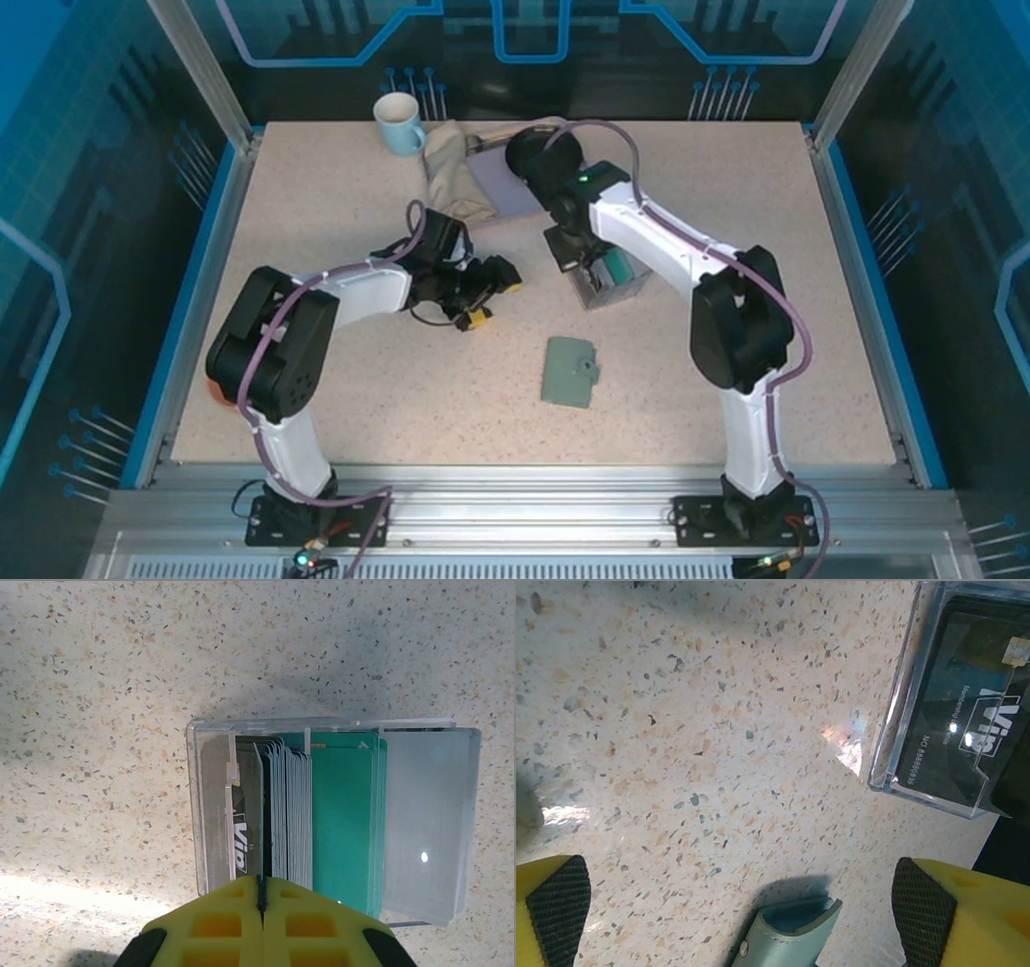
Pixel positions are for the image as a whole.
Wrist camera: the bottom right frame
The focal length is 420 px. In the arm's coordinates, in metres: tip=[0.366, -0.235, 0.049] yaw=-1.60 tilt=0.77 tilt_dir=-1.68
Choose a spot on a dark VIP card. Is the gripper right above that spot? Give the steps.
Dark VIP card: at (978, 706)
Where the gripper would land: (648, 799)
Gap right in the image ≈ 0.140 m
Gap up in the image ≈ -0.009 m, after correcting for the viewing angle (in raw pixels, the point is above the landing spot)
Image right, in the arm's axes = (cos(yaw), sin(yaw)) = (cos(-1.60), sin(-1.60)) = (-0.029, -1.000)
Image up, in the arm's axes = (-sin(yaw), cos(yaw)) = (1.000, -0.029)
Move = gap right · image right + gap up · image up = 0.140 · (-0.029, -1.000) + (-0.009) · (1.000, -0.029) = (-0.013, -0.140) m
Target = tip + move = (0.366, -0.235) + (-0.013, -0.140) = (0.353, -0.375) m
Distance to move = √((-0.013)² + (-0.140)²) = 0.141 m
Lined up (within 0.02 m)? 0.141 ≥ 0.02, so no
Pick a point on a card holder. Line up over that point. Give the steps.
Card holder: at (794, 942)
Where the gripper would land: (648, 799)
Gap right in the image ≈ 0.048 m
Gap up in the image ≈ -0.095 m
Image right, in the arm's axes = (cos(yaw), sin(yaw)) = (cos(-1.60), sin(-1.60)) = (-0.029, -1.000)
Image up, in the arm's axes = (-sin(yaw), cos(yaw)) = (1.000, -0.029)
Move = gap right · image right + gap up · image up = 0.048 · (-0.029, -1.000) + (-0.095) · (1.000, -0.029) = (-0.096, -0.045) m
Target = tip + move = (0.366, -0.235) + (-0.096, -0.045) = (0.270, -0.280) m
Distance to move = √((-0.096)² + (-0.045)²) = 0.106 m
Lined up already (within 0.02 m)? 0.106 ≥ 0.02, so no
